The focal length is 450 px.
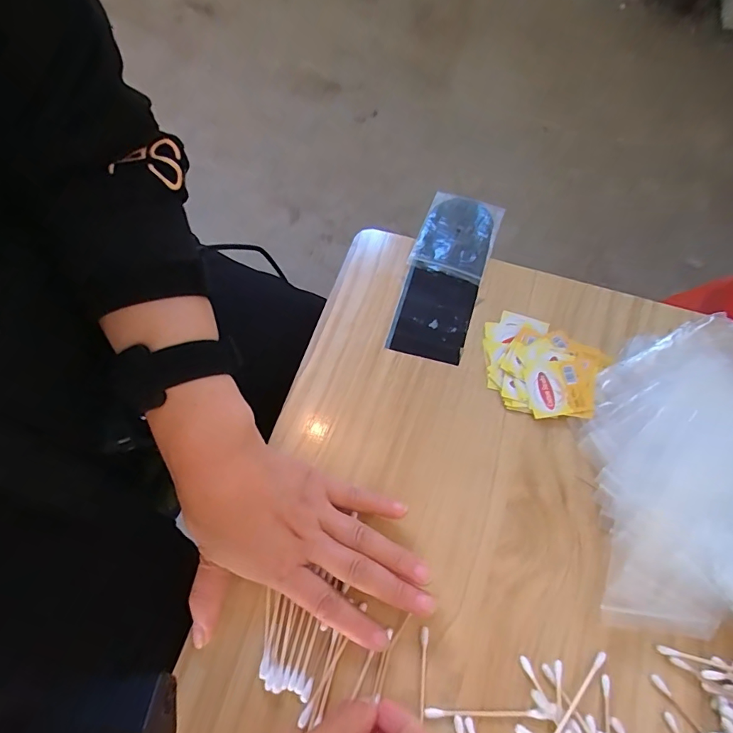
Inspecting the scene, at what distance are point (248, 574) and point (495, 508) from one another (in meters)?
0.17

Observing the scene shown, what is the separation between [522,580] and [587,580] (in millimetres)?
43

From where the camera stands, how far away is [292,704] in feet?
0.86

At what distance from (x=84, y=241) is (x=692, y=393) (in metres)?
0.40

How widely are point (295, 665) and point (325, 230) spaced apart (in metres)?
0.96

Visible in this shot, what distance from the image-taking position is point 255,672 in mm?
268

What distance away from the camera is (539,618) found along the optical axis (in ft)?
0.92

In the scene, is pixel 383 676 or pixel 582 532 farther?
pixel 582 532

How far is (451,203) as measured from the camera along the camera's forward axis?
431mm

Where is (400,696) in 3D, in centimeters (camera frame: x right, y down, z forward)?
(2.0, 19.3, 26.0)

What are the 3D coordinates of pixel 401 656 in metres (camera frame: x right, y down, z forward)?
(0.021, 0.177, 0.271)

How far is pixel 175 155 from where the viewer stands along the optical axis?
255mm

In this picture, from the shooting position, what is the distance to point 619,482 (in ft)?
0.97

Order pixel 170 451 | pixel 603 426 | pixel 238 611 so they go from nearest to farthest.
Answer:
pixel 170 451, pixel 238 611, pixel 603 426

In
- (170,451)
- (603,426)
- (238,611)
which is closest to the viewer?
(170,451)

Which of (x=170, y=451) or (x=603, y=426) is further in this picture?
(x=603, y=426)

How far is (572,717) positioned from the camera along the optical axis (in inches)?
10.06

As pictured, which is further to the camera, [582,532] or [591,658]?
[582,532]

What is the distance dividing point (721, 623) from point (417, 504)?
0.20 m

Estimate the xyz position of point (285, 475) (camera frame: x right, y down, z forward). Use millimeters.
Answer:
(-51, 68, 279)

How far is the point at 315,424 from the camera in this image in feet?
1.07

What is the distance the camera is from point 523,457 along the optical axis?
1.042 ft

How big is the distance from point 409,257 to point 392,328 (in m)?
0.07
